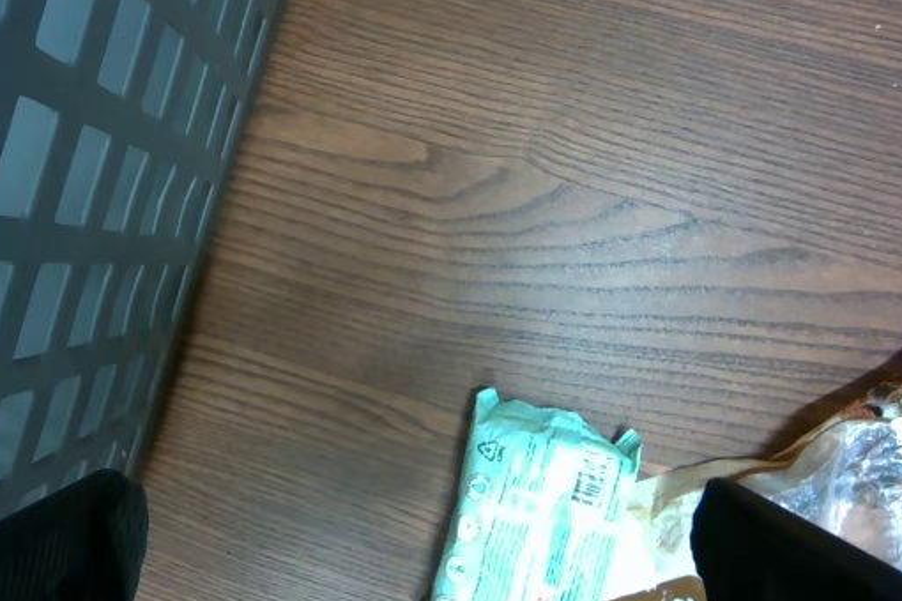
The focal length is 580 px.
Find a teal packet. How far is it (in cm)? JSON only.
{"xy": [547, 478], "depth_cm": 25.7}
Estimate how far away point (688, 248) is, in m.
0.273
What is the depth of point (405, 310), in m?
0.284
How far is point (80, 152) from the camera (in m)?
0.163
